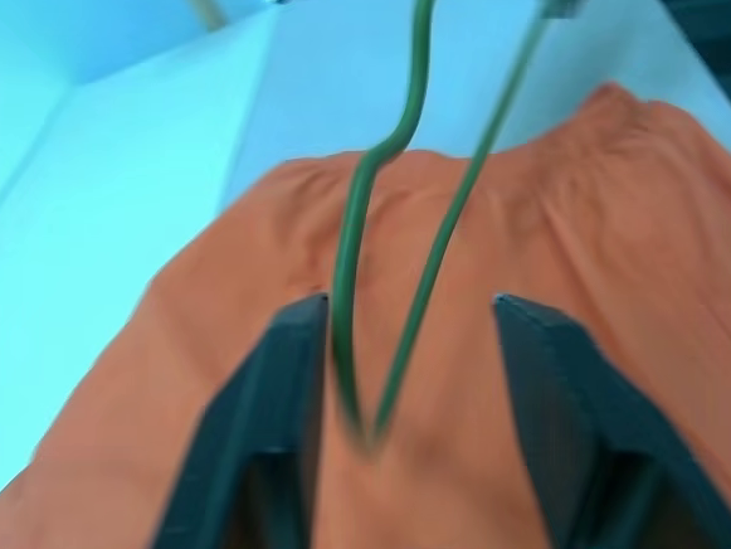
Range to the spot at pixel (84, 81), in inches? It's roughly 33.9 in from the lens.
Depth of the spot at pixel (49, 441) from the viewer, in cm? Its depth is about 34.7 cm.
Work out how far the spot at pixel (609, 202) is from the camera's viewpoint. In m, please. Roughly 0.276 m.
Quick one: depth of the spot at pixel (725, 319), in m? The spot at pixel (725, 319) sits about 0.217 m away.
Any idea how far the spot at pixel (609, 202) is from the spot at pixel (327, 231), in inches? Best guess: 7.1 in.
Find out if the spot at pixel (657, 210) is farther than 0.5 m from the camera No.
